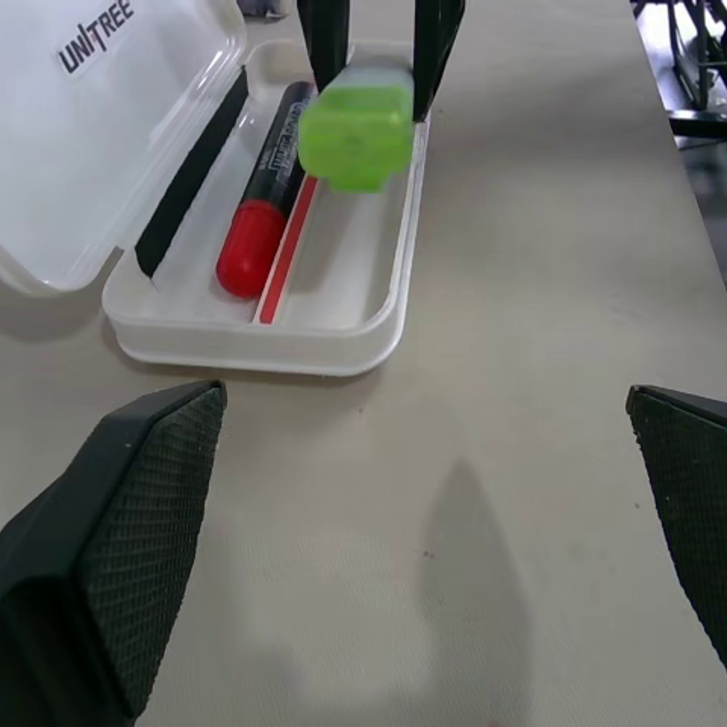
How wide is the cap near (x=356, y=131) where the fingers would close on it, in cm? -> Around 2.8 centimetres
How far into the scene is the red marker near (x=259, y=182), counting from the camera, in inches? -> Around 7.4 inches
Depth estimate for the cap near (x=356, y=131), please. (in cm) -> Around 14.3 centimetres
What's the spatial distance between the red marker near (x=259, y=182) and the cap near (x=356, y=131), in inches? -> Around 2.1 inches
